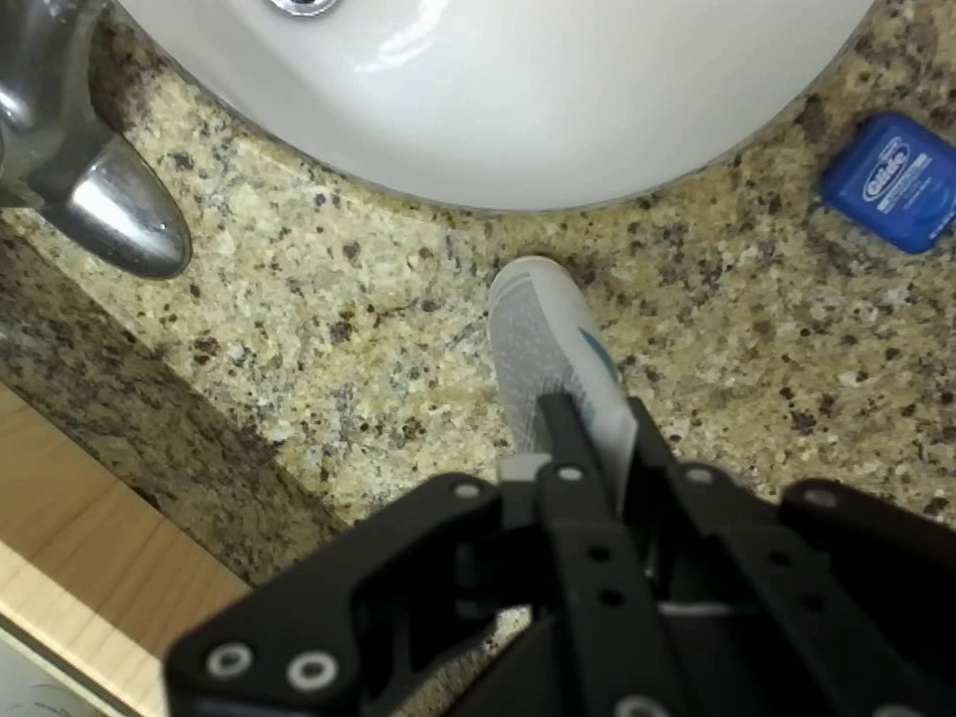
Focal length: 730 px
Looking through the camera, the blue floss box is about 28.4 cm away.
The breadth of the blue floss box is about 4.9 cm.
